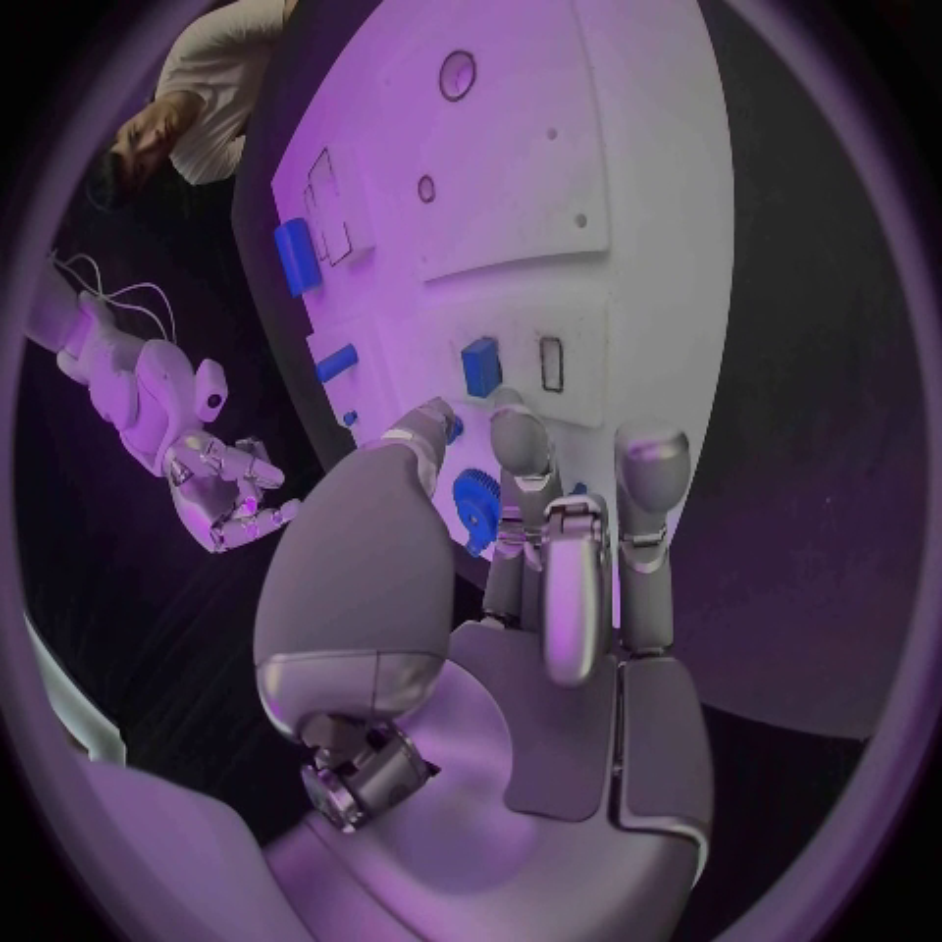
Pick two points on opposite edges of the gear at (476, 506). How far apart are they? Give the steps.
Physical span ≈ 7.6 cm
Edges: (476, 470), (476, 556)
Span in pixels = 556 − 470 = 86 px
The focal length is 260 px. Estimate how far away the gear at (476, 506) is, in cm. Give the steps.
Distance from the camera = focal length × physical span / span in pixels = 260 × 7.6 / 86 = 23.0 cm
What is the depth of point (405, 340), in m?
0.18
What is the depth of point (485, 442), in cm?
18.8
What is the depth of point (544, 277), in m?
0.11
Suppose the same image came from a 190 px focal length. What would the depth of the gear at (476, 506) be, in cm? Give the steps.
Distance from the camera = focal length × physical span / span in pixels = 190 × 7.6 / 86 = 16.8 cm
